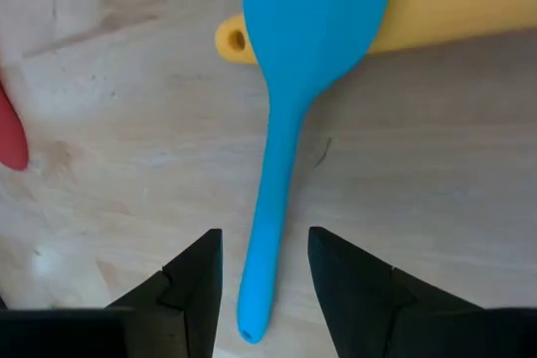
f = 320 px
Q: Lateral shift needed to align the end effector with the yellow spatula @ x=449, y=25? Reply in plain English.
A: Taken left-right from the claw, the yellow spatula @ x=449, y=25 is located 1.4 in right.
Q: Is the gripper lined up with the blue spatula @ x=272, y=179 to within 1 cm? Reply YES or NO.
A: NO
